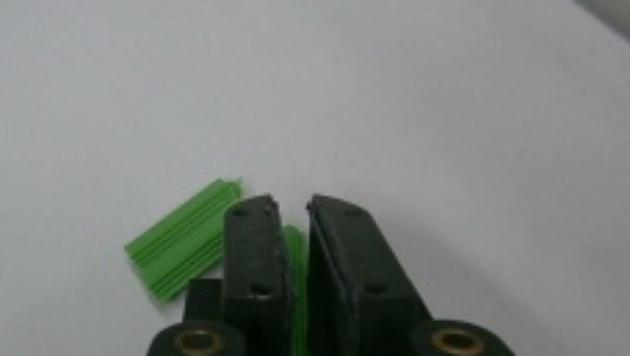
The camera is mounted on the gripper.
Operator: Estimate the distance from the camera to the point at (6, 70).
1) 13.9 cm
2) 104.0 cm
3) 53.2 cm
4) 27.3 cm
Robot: 1
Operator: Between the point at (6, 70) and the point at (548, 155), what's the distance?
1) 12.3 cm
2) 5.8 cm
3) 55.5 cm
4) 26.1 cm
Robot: 1
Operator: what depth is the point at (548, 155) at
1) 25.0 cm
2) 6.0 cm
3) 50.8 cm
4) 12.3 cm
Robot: 4
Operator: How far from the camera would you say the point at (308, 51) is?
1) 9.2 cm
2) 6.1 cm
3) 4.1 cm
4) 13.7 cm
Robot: 4
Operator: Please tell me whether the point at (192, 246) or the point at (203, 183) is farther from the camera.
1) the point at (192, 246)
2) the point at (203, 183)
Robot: 2
